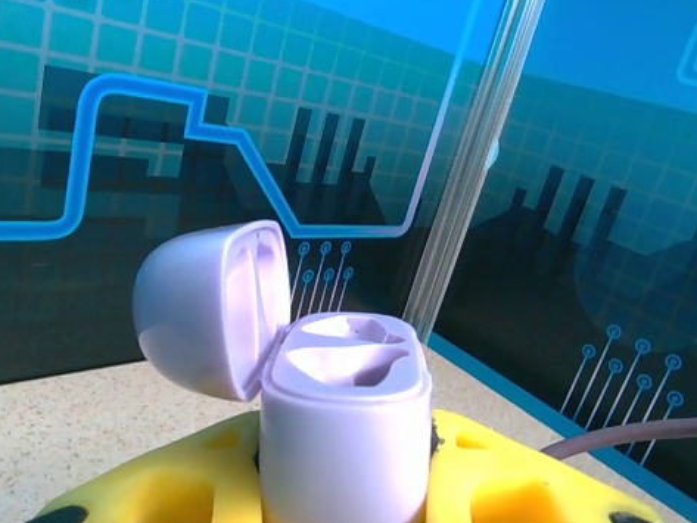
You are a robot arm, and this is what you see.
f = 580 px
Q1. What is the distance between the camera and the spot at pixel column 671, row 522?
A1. Depth: 61.0 cm.

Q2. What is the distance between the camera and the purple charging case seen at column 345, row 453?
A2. Depth: 6.3 cm.

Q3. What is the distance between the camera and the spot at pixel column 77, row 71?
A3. Depth: 45.9 cm.

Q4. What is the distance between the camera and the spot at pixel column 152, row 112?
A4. Depth: 51.7 cm.

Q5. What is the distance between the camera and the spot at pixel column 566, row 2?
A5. Depth: 74.7 cm.

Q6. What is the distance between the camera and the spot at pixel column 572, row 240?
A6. Depth: 76.4 cm.

